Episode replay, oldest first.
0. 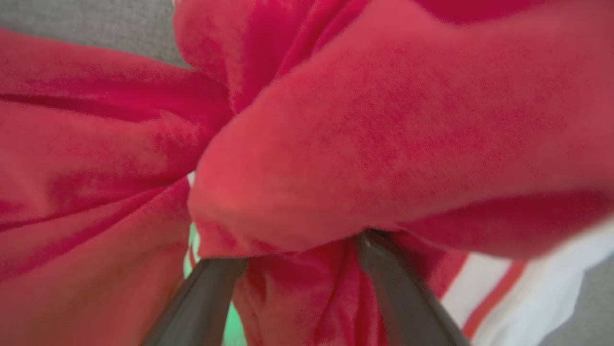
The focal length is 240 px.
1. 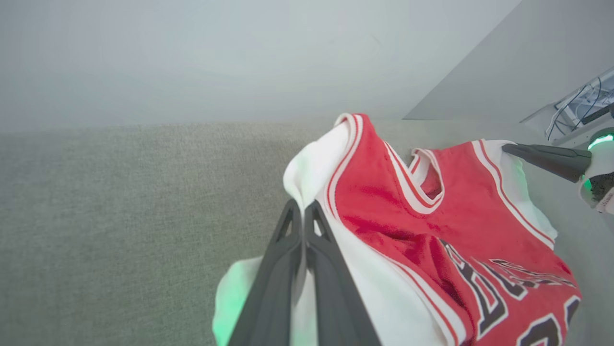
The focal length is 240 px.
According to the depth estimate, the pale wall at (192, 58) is 31.5 cm from the camera.
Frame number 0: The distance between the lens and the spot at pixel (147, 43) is 9.0 cm.
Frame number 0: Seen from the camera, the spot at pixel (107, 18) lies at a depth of 8.7 cm.
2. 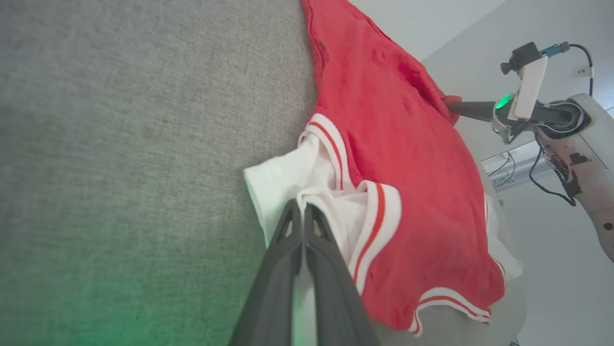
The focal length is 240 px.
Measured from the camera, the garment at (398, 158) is 19.5 cm away.
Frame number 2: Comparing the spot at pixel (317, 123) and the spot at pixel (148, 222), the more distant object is the spot at pixel (317, 123).
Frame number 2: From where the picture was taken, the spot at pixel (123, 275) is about 7.7 cm away.
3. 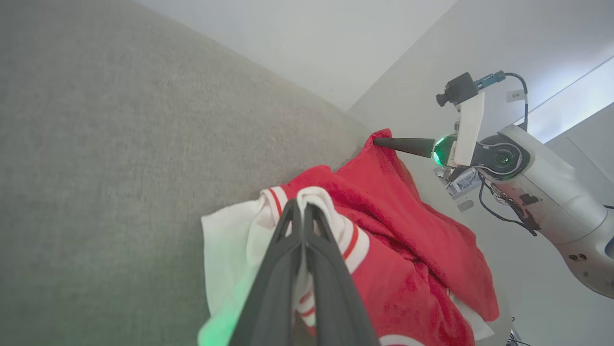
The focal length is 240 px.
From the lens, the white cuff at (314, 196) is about 9.6 cm away.
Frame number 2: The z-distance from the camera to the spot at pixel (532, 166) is 110.5 cm.
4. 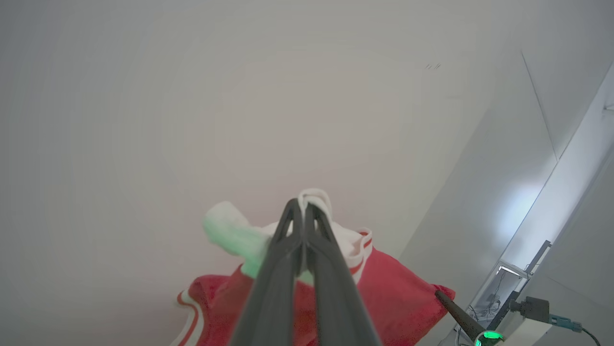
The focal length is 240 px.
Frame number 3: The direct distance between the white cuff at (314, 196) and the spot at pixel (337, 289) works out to 4.1 cm.
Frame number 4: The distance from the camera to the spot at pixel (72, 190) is 23.6 cm.
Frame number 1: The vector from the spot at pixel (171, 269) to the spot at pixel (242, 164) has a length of 10.6 cm.
